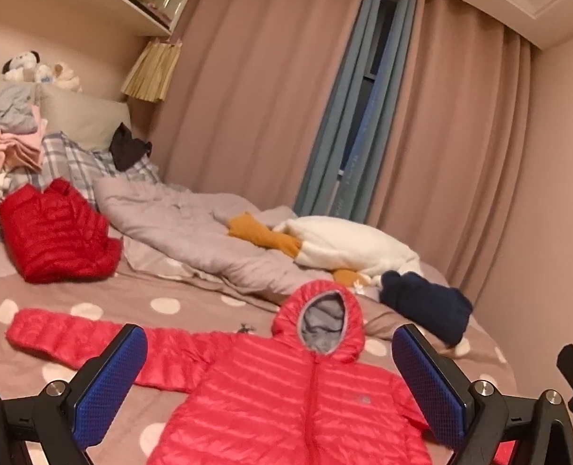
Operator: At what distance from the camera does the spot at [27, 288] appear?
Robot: 41.0 cm
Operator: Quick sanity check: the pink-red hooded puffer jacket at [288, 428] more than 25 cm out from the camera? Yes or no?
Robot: yes
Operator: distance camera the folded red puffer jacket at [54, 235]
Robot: 50.8 cm
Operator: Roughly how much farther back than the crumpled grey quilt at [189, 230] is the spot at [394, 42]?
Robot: 35.5 cm
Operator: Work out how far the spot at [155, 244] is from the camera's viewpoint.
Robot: 82.4 cm
